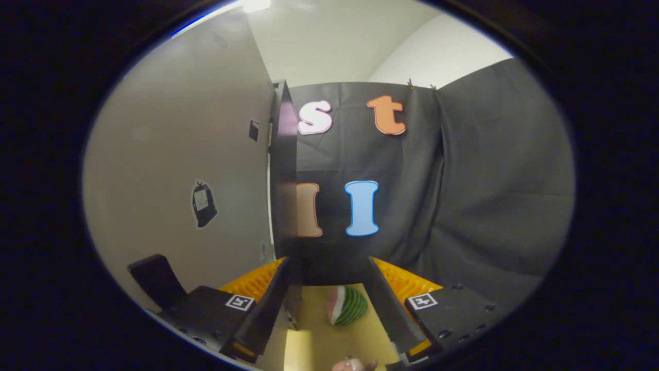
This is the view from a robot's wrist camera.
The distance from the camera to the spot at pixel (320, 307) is 58.8 cm.
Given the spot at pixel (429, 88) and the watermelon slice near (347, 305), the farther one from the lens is the spot at pixel (429, 88).
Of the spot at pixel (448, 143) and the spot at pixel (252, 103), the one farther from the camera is the spot at pixel (448, 143).
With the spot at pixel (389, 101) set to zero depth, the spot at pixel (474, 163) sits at -20.1 cm.
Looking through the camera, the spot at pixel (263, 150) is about 32.7 cm away.
